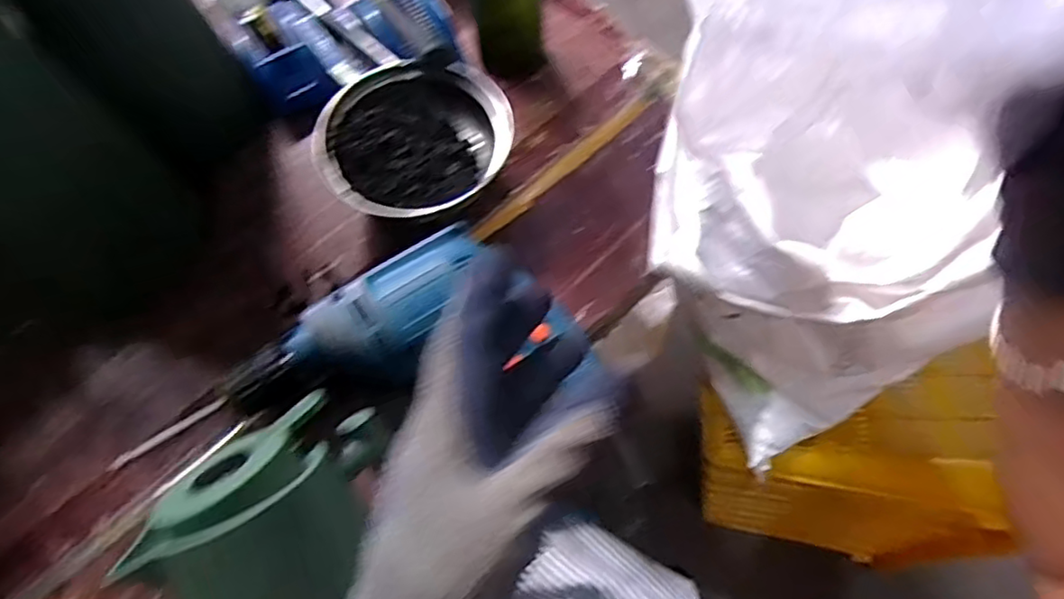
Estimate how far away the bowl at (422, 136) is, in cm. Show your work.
Endpoints: (311, 136), (514, 136)
True size ≈ 17.6 cm
Apparent size = 514 - 311 = 203 px
Focal length ≈ 620 px
Distance from the camera = focal length · true size / apparent size = 620 · 17.6 / 203 = 53.8 cm
